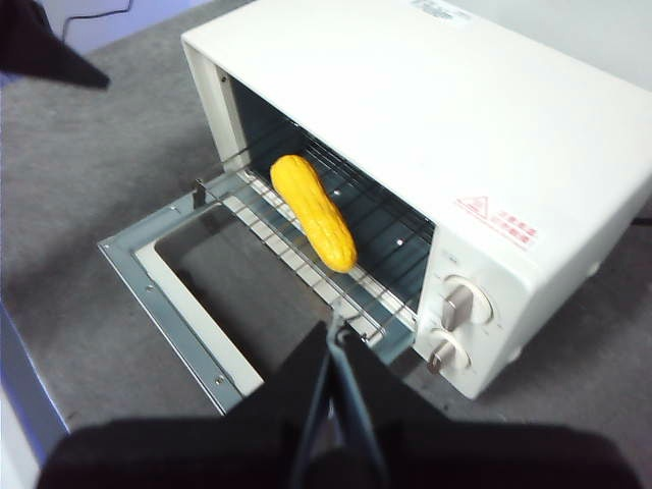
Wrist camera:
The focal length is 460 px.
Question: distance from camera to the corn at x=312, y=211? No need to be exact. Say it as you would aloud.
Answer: Forty centimetres

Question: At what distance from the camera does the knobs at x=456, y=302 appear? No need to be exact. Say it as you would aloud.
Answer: Twenty-eight centimetres

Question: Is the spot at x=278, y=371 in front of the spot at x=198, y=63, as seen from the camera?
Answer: Yep

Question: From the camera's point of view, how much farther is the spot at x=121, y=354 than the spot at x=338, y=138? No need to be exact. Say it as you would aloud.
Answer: Twelve centimetres

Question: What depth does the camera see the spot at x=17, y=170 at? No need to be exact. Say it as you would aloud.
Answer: Sixty-one centimetres

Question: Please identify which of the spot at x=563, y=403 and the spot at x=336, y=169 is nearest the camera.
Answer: The spot at x=563, y=403

